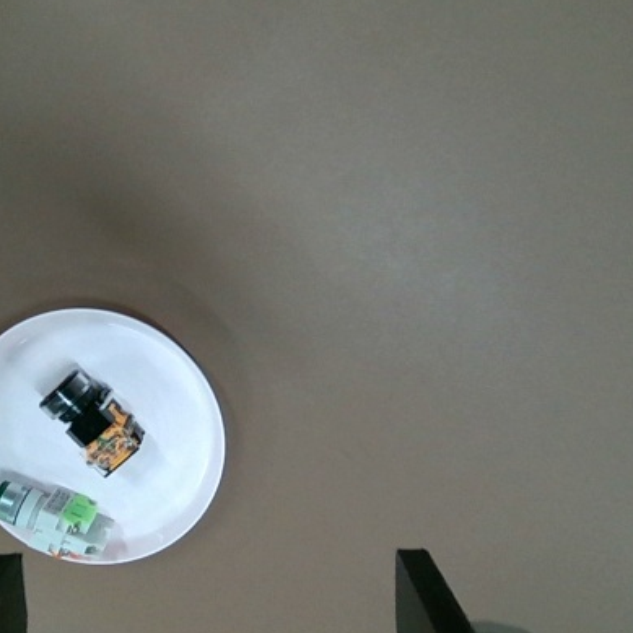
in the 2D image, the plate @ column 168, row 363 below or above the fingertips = Above
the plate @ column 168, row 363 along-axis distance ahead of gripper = 10.3 inches
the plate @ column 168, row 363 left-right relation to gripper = Left
